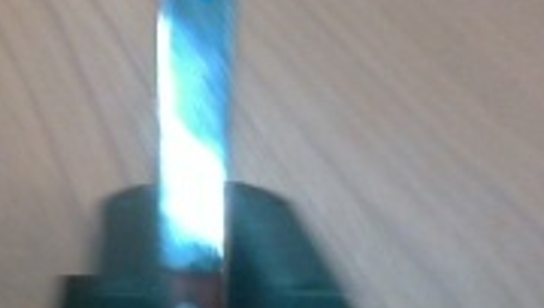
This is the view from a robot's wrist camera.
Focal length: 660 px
Input: Depth of pixel (x=421, y=158) from the viewer?
Output: It's roughly 14.5 cm from the lens.
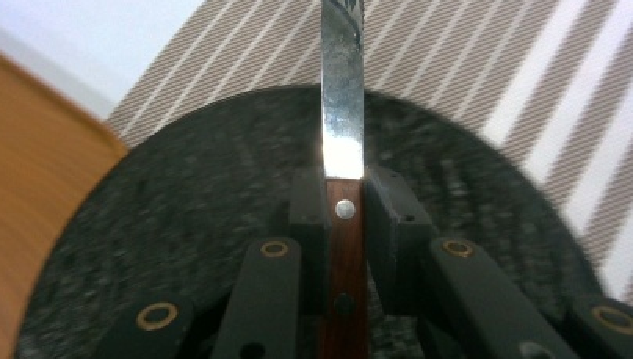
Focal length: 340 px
Input: Depth of pixel (x=212, y=177) from the viewer?
Output: It's roughly 13.4 cm from the lens.
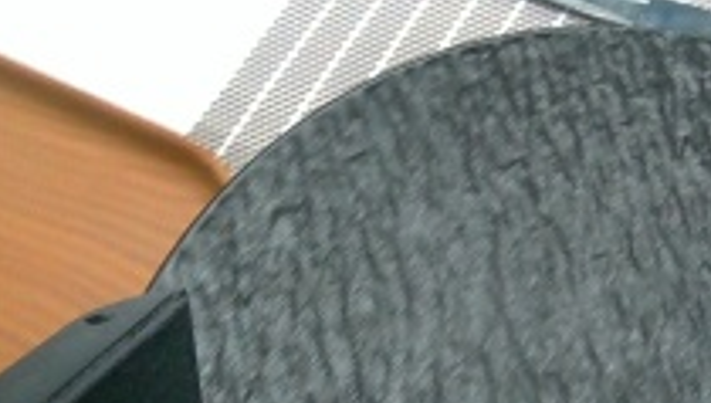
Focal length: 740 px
Input: Depth of pixel (x=211, y=49) from the viewer?
Output: It's roughly 22.7 cm from the lens.
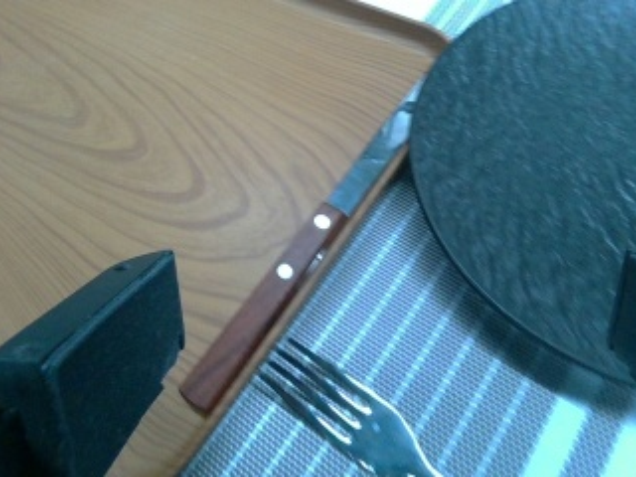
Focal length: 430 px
Input: Depth of the knife at pixel (x=305, y=273) from the viewer?
Output: It's roughly 18.4 cm from the lens.
